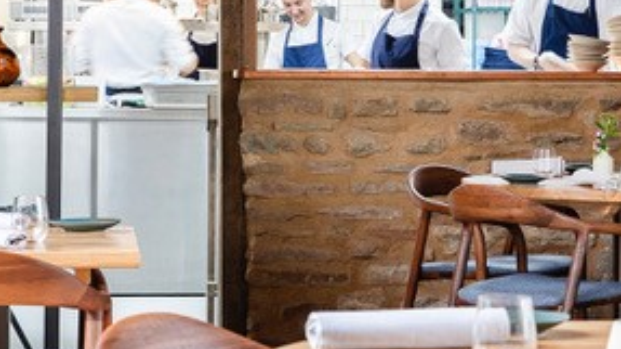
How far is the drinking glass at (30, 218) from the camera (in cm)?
420.3
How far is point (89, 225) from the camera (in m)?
4.674
